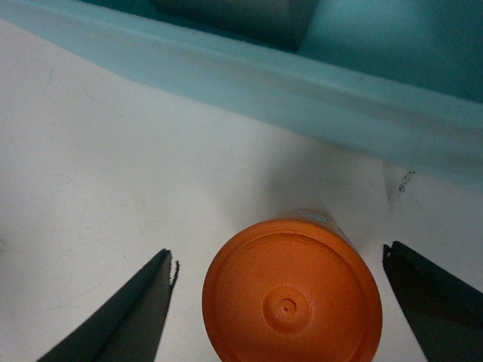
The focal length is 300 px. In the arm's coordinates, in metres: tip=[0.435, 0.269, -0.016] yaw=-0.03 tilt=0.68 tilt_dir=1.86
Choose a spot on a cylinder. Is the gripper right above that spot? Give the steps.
Cylinder: pixel (290, 302)
Spot straight below the gripper: (265, 251)
Error right in the image ~ 0.010 m
Error up in the image ~ -0.011 m
Image right, in the arm's axes = (cos(yaw), sin(yaw)) = (cos(-0.03), sin(-0.03)) = (1.000, -0.030)
Image up, in the arm's axes = (-sin(yaw), cos(yaw)) = (0.030, 1.000)
Move = error right * image right + error up * image up = 0.010 * (1.000, -0.030) + (-0.011) * (0.030, 1.000) = (0.010, -0.011) m
New position = tip + move = (0.435, 0.269) + (0.010, -0.011) = (0.445, 0.258) m
Distance to move = sqrt(0.010**2 + (-0.011)**2) = 0.015 m
Lined up (within 0.02 m)? 0.015 < 0.02, so yes
